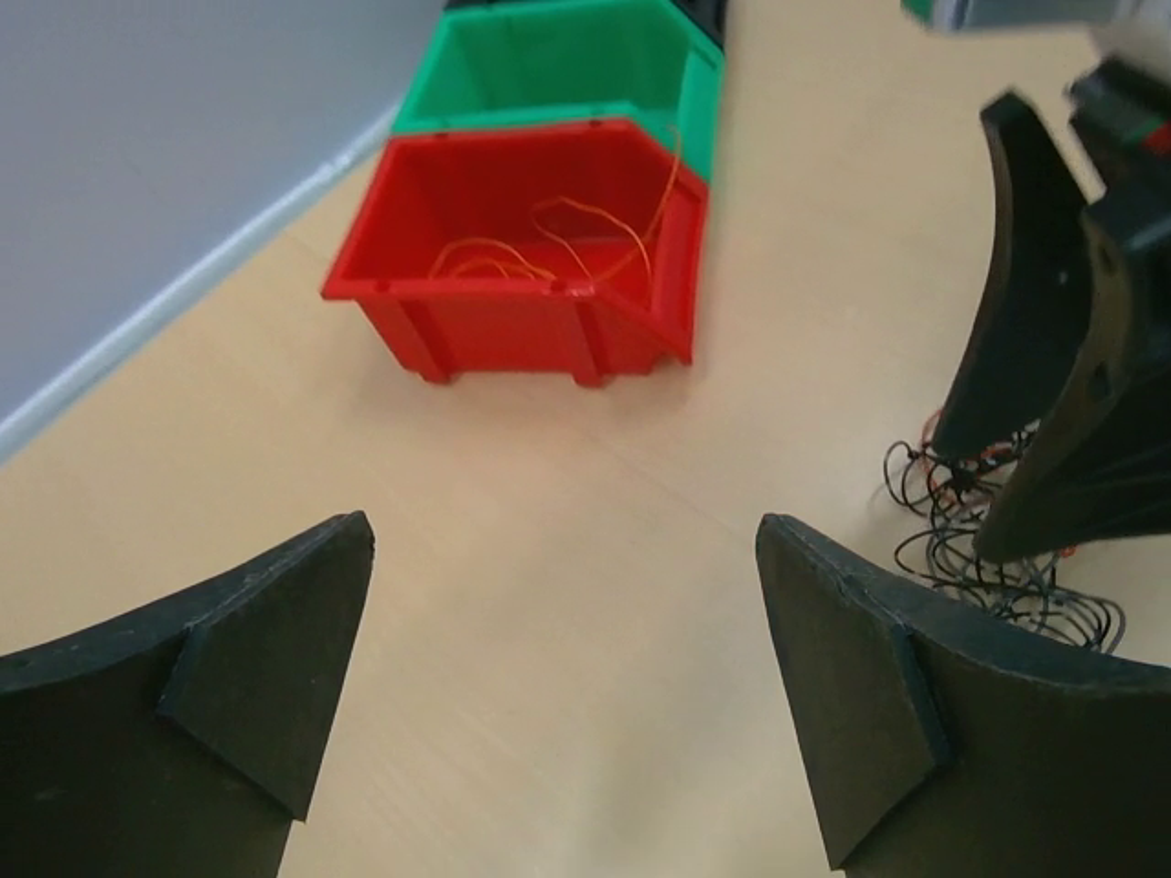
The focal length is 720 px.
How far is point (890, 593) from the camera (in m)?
0.10
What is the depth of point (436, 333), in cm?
37.1
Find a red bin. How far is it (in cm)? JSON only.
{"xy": [518, 247], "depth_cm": 44.3}
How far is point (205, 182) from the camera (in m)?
0.49
